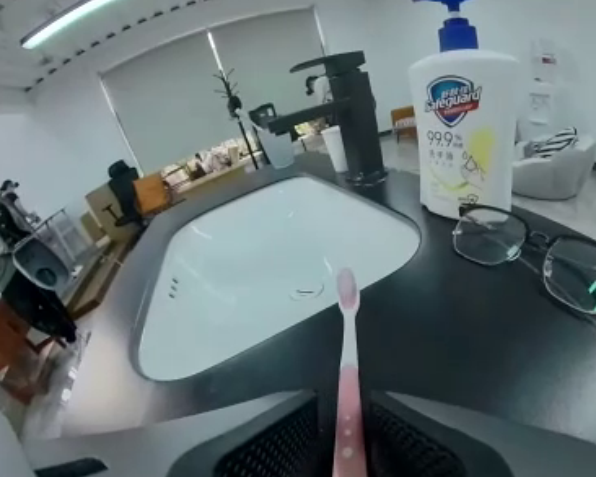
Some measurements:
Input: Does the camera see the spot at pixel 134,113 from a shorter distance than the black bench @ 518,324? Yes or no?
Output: no
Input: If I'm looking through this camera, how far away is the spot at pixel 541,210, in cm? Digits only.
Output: 128.0
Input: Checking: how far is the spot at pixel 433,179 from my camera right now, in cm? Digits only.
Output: 21.4
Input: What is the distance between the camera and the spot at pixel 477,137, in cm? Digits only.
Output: 16.2
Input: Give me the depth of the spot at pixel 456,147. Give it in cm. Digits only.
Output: 17.9
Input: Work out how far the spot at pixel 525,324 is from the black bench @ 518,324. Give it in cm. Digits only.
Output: 0.4
